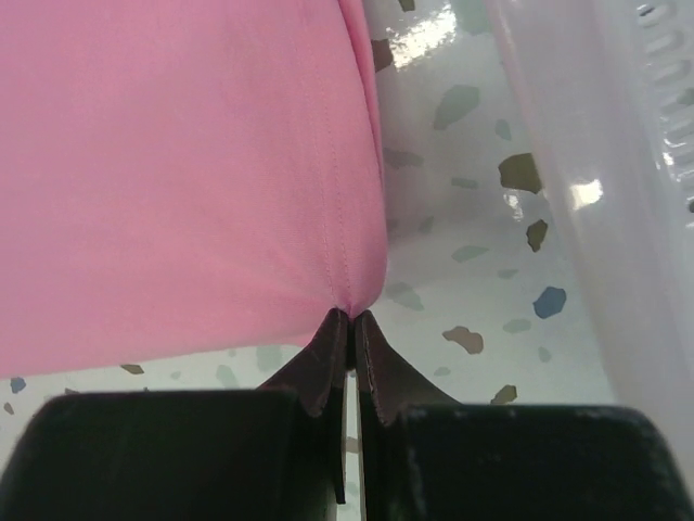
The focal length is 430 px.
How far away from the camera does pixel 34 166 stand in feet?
0.630

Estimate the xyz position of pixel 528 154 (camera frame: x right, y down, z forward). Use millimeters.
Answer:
(67, -43, 164)

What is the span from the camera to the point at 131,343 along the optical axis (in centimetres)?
21.6

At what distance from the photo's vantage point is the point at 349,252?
0.161 metres

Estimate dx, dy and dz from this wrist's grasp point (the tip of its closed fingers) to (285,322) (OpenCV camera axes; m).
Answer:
(-0.030, 0.007, 0.042)

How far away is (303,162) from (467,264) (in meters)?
0.083

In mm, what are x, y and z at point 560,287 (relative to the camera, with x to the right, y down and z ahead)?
(87, 8, 180)

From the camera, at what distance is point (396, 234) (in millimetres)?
189

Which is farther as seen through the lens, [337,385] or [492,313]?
[492,313]

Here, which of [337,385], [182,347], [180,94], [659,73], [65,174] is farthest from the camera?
[182,347]

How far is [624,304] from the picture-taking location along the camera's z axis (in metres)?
0.177

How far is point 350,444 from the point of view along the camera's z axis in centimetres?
11.3

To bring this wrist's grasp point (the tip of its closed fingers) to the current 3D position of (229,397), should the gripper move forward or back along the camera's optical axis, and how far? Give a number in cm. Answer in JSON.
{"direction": "back", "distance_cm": 11.6}

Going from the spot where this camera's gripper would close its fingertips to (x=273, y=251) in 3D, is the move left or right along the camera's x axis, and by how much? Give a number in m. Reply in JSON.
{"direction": "left", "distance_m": 0.032}

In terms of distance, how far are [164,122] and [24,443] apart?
16.4 centimetres

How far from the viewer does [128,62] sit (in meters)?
0.164

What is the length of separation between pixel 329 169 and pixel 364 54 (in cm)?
4.2

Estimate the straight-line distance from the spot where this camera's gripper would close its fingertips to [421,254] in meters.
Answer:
0.056

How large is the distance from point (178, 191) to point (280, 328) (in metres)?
0.073

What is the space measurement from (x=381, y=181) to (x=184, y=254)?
95mm

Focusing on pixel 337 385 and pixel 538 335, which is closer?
pixel 337 385

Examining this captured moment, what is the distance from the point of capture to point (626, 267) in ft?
0.560

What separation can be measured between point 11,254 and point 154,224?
9.2 centimetres

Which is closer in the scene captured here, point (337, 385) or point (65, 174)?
point (337, 385)

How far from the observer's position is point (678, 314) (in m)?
0.172

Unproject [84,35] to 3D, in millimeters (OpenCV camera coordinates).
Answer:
(-106, -90, 164)

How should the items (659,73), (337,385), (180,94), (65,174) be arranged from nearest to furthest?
(337,385) < (659,73) < (180,94) < (65,174)
